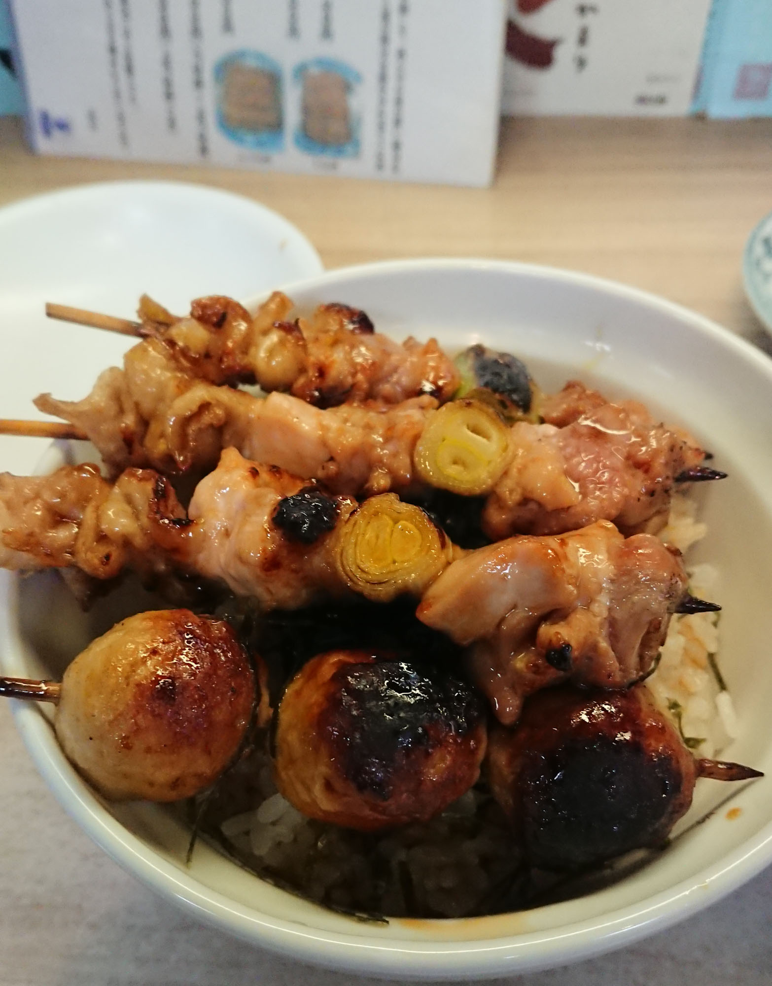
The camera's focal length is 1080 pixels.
<question>distance camera the charred leek piece at pixel (390, 549)
(in cm) Answer in JSON.</question>
<answer>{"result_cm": 17.0}</answer>
<question>Is it the case that the bamboo skewer at pixel (94, 319) is closer to the camera than the browned meatball at pixel (376, 739)? Answer in JSON.</question>
<answer>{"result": false}</answer>
<question>What's the depth to the spot at pixel (685, 417) (cm)? Answer in JSON.</question>
<answer>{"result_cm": 21.8}</answer>
<question>Tell me the distance from the viewpoint to the spot at pixel (8, 662). (in cm) Answer in JSON.</question>
<answer>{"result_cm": 17.4}</answer>
<question>how much behind the spot at pixel (222, 701) is the spot at pixel (314, 336)
(in cm) Answer in JSON.</question>
<answer>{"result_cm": 4.4}</answer>
